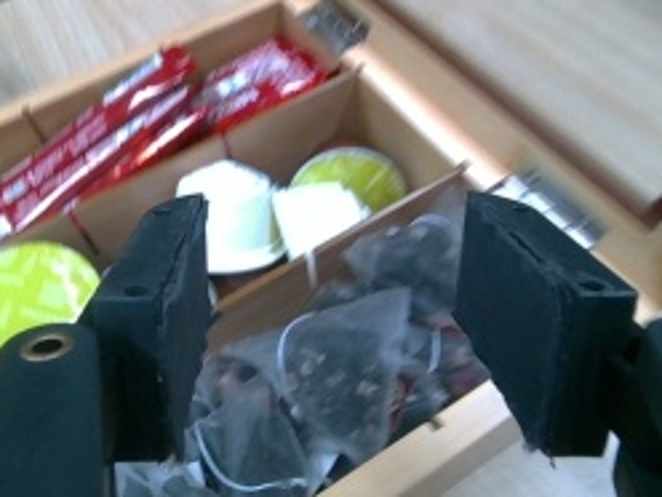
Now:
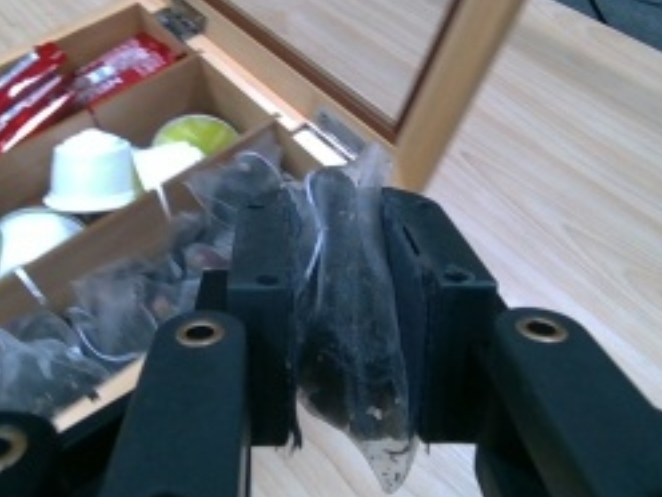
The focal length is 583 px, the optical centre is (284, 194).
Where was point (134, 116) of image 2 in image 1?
[274, 144]
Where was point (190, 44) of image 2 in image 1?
[349, 56]
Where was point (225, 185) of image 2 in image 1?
[391, 257]
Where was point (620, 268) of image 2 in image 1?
out of view
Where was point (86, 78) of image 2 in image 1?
[215, 90]
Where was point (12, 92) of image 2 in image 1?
[131, 103]
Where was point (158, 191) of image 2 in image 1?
[308, 258]
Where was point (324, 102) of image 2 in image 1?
[536, 152]
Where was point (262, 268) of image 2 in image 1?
on the gripper
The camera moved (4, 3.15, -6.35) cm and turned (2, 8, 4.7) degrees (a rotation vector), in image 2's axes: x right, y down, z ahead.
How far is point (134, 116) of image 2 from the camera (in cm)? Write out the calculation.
Match in image 1: (274, 144)
Lens distortion: small
Without the rotation = (274, 144) rotated by (-2, -8, -4.7) degrees = (189, 168)
Parallax in x = 189 - 134 = 55 px
Pixels from centre = 189 - 284 = -95 px
Depth = (focal length * move right - pixels from centre * move ahead) / parallax = (583 * 4 - (-95) * (-6.35)) / 55 = (2332 - 603.25) / 55 = 1728.75 / 55 = 31.4 cm
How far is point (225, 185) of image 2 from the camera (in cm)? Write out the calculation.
Match in image 1: (391, 257)
Lens distortion: small
Without the rotation = (391, 257) rotated by (-2, -8, -4.7) degrees = (314, 271)
Parallax in x = 314 - 225 = 89 px
Pixels from centre = 314 - 284 = 30 px
Depth = (focal length * move right - pixels from centre * move ahead) / parallax = (583 * 4 - 30 * (-6.35)) / 89 = (2332 - (-190.5)) / 89 = 2522.5 / 89 = 28.3 cm
